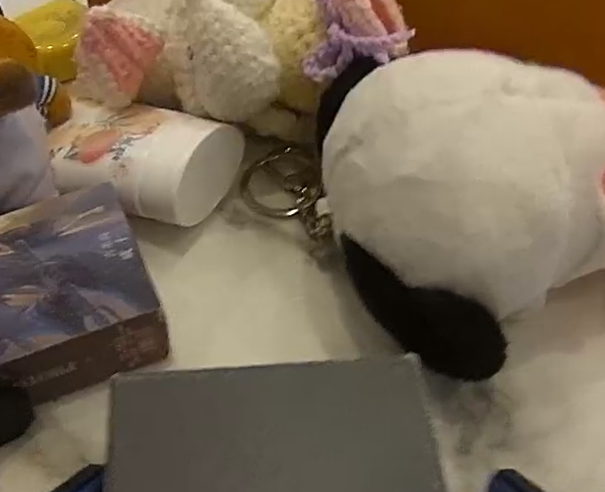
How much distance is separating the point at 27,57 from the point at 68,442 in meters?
0.15

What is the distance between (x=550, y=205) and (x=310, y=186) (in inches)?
3.78

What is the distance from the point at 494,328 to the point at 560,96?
0.06m

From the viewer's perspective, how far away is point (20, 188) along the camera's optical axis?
0.629ft

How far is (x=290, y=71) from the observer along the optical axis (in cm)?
20.9

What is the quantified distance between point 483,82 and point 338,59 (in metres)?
0.05

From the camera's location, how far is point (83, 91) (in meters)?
0.23

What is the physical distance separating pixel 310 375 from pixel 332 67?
11.2 centimetres

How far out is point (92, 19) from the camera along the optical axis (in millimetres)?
200

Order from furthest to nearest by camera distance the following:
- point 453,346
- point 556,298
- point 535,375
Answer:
point 556,298
point 535,375
point 453,346

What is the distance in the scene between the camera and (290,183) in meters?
0.23

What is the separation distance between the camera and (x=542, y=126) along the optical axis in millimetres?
159

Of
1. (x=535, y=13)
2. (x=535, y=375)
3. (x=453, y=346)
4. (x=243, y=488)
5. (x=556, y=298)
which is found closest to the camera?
(x=243, y=488)

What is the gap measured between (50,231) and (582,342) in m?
0.17

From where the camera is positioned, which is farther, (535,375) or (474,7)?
(474,7)

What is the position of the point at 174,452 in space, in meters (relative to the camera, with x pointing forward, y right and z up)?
(0.116, -0.024, -0.037)

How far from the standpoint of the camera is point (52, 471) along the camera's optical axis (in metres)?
0.16

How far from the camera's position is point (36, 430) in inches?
6.54

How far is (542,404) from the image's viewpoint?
0.18 m

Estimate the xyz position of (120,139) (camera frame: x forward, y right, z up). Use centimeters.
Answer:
(20.9, -5.9, 3.5)

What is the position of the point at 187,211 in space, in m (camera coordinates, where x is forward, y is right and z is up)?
(0.205, -0.036, 0.011)

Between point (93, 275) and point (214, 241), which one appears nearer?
point (93, 275)

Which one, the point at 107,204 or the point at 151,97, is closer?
the point at 107,204
